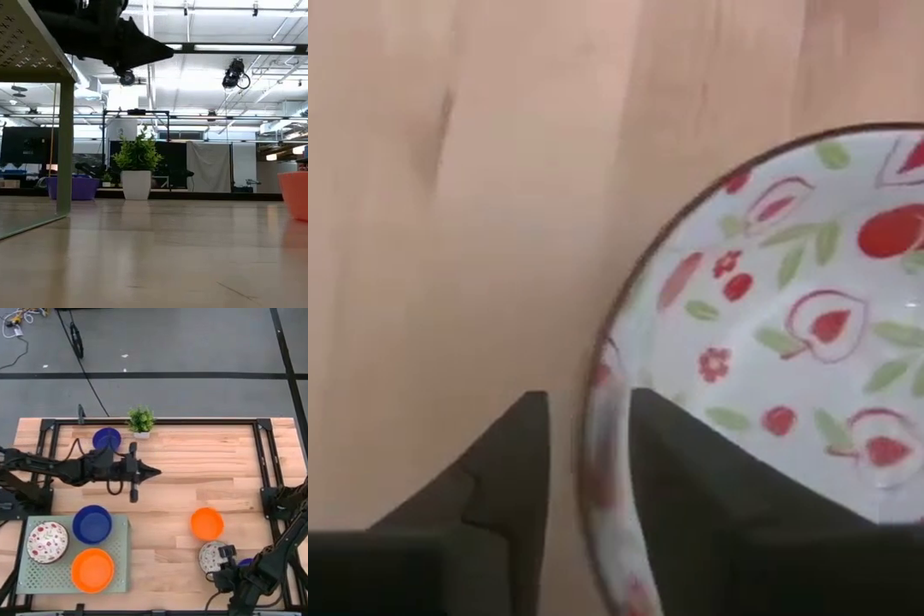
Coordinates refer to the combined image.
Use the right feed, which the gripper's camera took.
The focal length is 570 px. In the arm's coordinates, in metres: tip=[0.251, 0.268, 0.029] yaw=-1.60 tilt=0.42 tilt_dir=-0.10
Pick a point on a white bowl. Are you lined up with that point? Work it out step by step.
White bowl: pixel (841, 333)
Spot straight below the gripper: (593, 413)
Error right in the picture ≈ 0.065 m
Error up in the picture ≈ 0.017 m
Picture right, in the arm's axes = (cos(yaw), sin(yaw)) = (cos(-1.60), sin(-1.60)) = (-0.029, -1.000)
Picture up, in the arm's axes = (-sin(yaw), cos(yaw)) = (1.000, -0.029)
Move = error right × picture right + error up × picture up = 0.065 × (-0.029, -1.000) + 0.017 × (1.000, -0.029) = (0.015, -0.065) m
Goal = tip + move = (0.251, 0.268) + (0.015, -0.065) = (0.266, 0.203) m
Distance to move = √(0.015² + (-0.065)²) = 0.067 m
Lined up (within 0.02 m)? 0.067 ≥ 0.02, so no
